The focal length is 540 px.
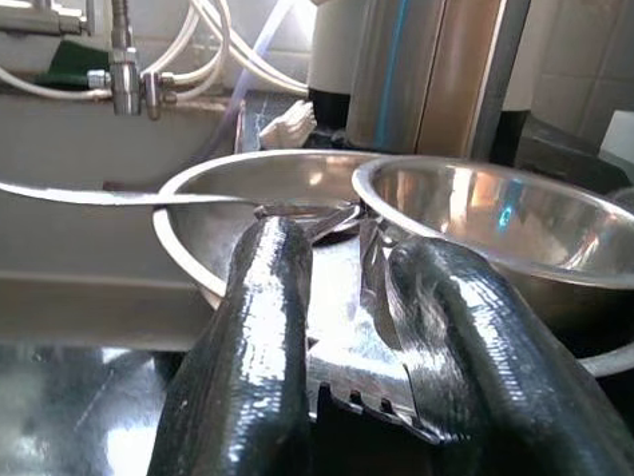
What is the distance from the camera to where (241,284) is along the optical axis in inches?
2.91

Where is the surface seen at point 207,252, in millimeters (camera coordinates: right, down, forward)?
(-45, 6, 218)

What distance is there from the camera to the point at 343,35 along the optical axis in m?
0.459

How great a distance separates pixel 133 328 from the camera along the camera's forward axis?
0.553 metres

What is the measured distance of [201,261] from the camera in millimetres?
208

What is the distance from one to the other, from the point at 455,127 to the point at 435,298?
0.321 m

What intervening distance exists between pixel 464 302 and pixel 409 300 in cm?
1.5

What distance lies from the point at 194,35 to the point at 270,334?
1.772 feet

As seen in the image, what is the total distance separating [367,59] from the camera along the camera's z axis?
0.382 m

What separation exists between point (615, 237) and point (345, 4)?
0.309 m

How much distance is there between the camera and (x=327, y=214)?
27.7 cm

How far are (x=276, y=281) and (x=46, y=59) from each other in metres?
0.578

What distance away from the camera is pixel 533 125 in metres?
0.576

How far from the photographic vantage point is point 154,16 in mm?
549

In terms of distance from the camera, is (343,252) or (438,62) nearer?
(343,252)

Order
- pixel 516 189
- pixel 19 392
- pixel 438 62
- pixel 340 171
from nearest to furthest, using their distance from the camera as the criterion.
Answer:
pixel 19 392 < pixel 516 189 < pixel 340 171 < pixel 438 62

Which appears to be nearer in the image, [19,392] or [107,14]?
[19,392]

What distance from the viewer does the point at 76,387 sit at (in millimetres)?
149

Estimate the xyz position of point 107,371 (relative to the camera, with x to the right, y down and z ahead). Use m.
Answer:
(-0.063, 0.040, 0.157)

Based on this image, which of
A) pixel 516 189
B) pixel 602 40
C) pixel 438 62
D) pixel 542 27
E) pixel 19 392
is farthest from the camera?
pixel 602 40

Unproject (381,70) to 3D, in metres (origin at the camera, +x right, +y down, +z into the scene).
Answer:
(0.044, -0.116, 0.375)

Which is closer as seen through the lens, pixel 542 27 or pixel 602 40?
pixel 542 27

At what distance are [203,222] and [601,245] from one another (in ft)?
0.540
